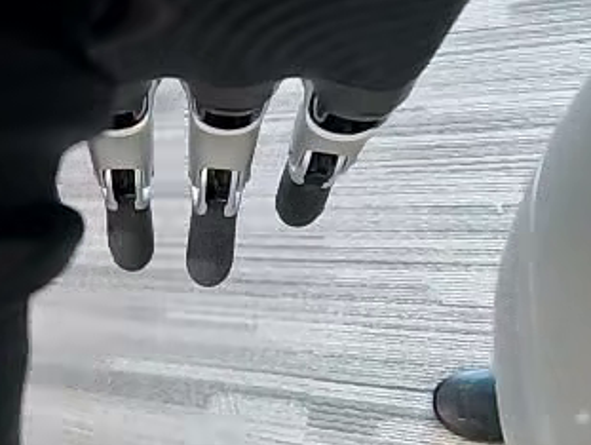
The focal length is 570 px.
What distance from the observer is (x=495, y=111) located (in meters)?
0.613

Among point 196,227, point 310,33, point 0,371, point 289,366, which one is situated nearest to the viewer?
point 0,371

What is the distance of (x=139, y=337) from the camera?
2.014ft

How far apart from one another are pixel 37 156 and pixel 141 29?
2.0cm

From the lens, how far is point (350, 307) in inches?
22.66

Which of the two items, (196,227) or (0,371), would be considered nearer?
(0,371)

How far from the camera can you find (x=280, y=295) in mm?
595

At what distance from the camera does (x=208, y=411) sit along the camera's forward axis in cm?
56.7

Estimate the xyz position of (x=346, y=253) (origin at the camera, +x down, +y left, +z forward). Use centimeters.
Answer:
(3.3, -4.9, 59.6)

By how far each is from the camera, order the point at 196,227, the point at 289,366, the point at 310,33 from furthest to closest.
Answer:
the point at 289,366
the point at 196,227
the point at 310,33

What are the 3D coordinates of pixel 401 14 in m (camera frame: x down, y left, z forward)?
(-0.026, -0.013, 0.082)

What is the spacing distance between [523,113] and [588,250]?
491mm

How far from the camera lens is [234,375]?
57.5cm

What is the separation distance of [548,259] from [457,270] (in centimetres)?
41.7

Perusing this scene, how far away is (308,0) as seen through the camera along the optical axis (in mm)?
73

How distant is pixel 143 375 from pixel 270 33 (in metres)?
0.577

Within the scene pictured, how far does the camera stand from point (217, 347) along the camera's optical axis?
0.590 meters

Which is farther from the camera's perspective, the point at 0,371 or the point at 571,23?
the point at 571,23

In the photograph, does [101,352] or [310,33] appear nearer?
[310,33]

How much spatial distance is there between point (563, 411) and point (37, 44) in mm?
161

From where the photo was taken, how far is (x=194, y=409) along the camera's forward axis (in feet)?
1.874

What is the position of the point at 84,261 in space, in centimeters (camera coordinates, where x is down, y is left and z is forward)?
(4.6, 25.6, 66.7)

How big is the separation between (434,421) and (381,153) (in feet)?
0.874
